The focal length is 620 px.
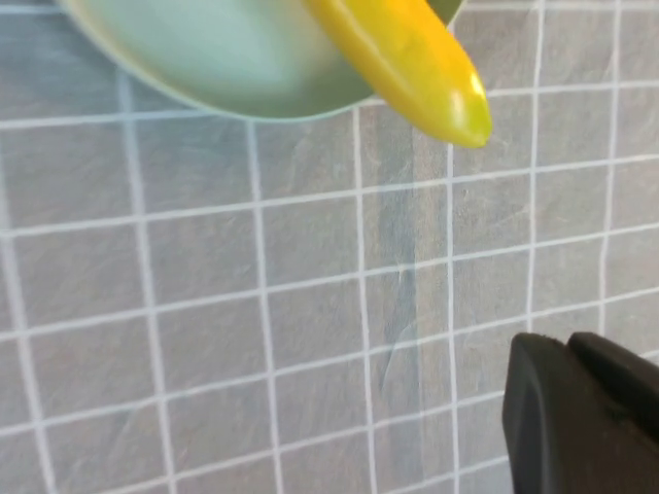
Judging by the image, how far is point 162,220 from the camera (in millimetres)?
284

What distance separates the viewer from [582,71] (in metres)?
0.348

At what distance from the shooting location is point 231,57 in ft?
0.901

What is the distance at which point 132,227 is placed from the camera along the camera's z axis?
28.0 centimetres

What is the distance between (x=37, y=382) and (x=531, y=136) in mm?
281

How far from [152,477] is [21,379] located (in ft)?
0.265

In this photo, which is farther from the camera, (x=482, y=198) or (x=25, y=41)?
(x=482, y=198)

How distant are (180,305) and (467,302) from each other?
163 millimetres

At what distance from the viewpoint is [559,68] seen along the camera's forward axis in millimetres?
343

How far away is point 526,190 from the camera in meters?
0.354

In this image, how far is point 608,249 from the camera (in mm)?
387

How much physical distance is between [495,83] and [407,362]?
16.0 centimetres

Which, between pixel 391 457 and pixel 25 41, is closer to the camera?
pixel 25 41

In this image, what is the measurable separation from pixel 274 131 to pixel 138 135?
0.062 metres

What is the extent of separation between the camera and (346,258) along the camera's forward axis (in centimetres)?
32.3

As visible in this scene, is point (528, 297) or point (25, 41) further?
point (528, 297)

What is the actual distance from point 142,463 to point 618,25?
345 millimetres

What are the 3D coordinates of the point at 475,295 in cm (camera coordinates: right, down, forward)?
(8.6, 2.3, 35.9)

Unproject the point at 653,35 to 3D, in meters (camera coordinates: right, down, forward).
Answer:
(0.188, -0.126, 0.358)

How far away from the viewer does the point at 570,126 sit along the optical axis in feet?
1.164

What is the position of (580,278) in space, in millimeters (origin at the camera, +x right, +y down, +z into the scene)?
(156, 14, 384)
